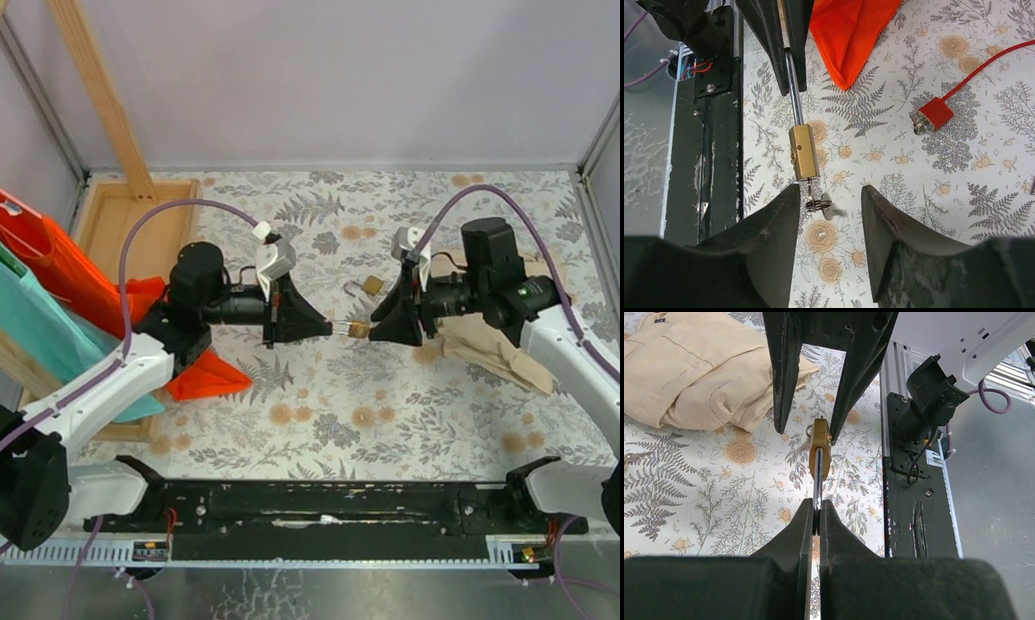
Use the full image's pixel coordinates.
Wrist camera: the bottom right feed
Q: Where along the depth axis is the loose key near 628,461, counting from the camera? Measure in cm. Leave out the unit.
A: 34.9
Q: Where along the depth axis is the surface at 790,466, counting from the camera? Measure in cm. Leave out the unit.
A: 42.6
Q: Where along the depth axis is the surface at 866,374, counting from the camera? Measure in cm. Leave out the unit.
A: 20.4
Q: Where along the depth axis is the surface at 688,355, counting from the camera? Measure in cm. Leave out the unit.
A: 39.5
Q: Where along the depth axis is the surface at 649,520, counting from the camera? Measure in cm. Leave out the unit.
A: 32.2
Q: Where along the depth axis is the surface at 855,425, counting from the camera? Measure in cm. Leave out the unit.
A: 52.0
